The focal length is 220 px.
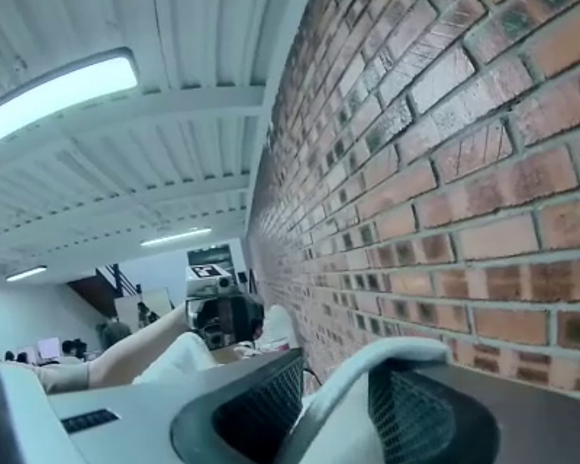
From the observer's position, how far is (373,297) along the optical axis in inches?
20.30

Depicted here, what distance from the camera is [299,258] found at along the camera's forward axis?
112.1 cm

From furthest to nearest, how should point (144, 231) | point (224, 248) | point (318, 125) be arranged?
point (224, 248) → point (144, 231) → point (318, 125)

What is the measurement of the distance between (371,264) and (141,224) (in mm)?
4360

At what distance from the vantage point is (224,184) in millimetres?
2875

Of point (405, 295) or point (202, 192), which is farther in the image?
point (202, 192)

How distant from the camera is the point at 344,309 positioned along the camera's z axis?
27.47 inches

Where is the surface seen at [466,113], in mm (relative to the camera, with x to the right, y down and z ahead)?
(227, -165, 217)

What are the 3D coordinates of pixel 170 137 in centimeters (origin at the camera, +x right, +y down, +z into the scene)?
(-108.0, -83.9, 182.6)

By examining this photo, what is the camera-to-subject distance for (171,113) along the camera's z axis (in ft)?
4.383

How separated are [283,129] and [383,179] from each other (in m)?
0.740

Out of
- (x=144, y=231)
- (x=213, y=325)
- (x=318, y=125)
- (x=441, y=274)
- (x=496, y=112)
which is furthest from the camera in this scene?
(x=144, y=231)

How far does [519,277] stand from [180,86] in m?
1.878

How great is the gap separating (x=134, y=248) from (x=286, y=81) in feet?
14.554

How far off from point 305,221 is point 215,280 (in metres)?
0.576

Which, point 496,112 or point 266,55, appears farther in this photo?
point 266,55

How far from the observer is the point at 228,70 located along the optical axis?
1296mm

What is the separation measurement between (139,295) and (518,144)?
7.677m

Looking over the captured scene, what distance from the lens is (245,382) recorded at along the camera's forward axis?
71mm

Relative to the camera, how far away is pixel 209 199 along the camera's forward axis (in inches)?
136.38

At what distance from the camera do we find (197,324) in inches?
14.70

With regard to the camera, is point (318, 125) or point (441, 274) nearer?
point (441, 274)

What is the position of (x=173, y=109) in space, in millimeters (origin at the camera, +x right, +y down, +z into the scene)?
(-800, -813, 1335)
